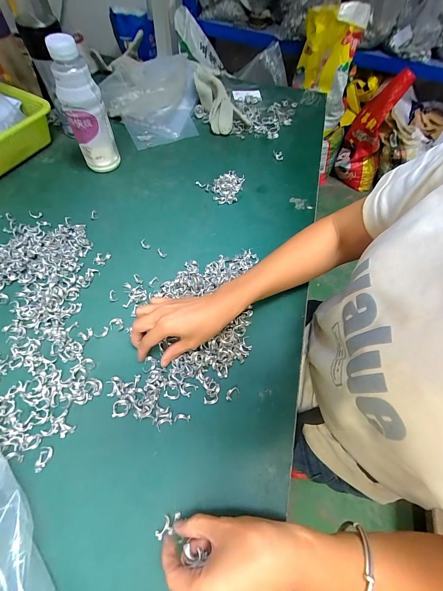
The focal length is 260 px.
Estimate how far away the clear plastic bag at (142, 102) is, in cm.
64.2
